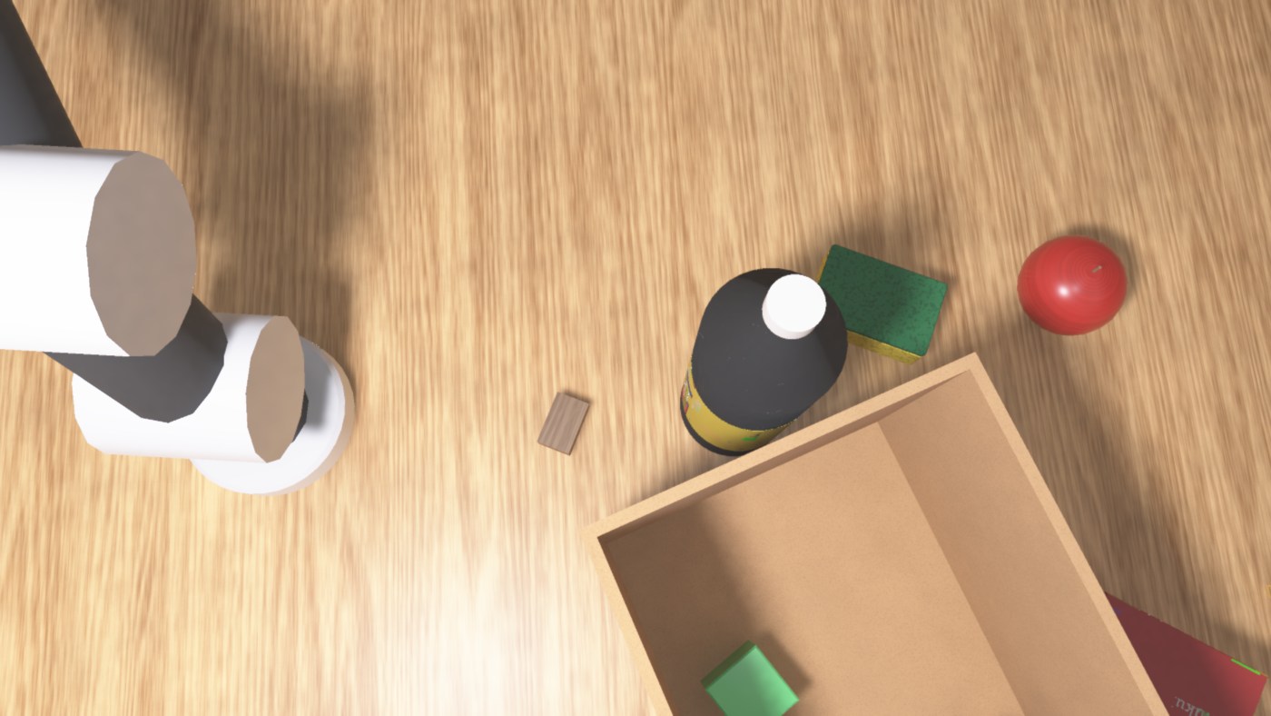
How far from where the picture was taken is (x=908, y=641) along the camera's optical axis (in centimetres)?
73.3

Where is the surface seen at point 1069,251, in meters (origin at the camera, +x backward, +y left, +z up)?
(-0.731, -0.342, 0.084)

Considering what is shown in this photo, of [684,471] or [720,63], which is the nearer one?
[684,471]

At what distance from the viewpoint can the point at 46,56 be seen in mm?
842

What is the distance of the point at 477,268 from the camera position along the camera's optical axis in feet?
2.626

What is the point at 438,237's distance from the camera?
0.806 m

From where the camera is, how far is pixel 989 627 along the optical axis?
28.18 inches

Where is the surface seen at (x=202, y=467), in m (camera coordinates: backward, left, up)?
(-0.729, 0.339, -0.086)

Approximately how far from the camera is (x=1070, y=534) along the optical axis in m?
0.537

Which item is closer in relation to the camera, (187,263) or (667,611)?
(187,263)

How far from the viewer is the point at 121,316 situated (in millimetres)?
440

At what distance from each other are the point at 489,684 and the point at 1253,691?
55.5 cm

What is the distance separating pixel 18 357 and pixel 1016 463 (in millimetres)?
783

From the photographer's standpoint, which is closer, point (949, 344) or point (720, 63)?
point (949, 344)

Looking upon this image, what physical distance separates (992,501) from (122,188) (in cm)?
53.3

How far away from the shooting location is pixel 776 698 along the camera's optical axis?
0.677 metres

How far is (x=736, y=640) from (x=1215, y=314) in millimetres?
493
